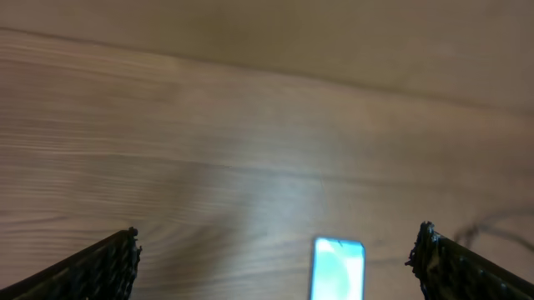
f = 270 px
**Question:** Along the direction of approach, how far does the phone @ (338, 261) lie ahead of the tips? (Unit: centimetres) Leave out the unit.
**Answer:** 20.7

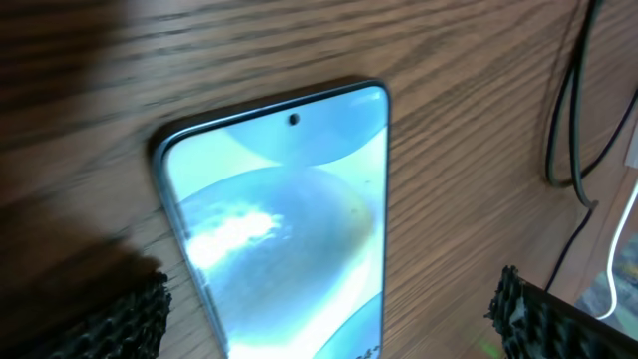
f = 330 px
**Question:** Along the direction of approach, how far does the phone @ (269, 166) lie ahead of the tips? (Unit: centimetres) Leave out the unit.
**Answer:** 1.4

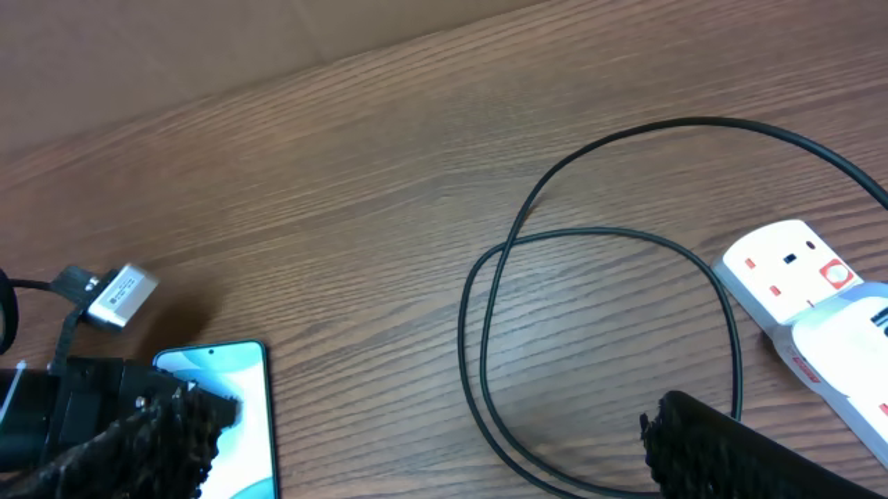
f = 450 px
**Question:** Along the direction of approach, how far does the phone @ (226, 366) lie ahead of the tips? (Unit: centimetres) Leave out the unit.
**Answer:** 20.8

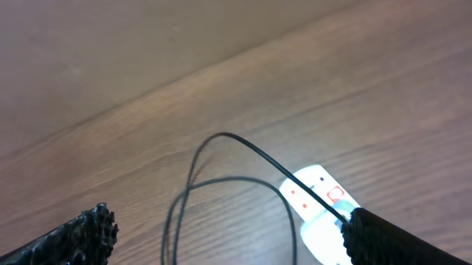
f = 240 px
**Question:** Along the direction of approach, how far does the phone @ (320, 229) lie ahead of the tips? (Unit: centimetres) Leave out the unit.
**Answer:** 11.9

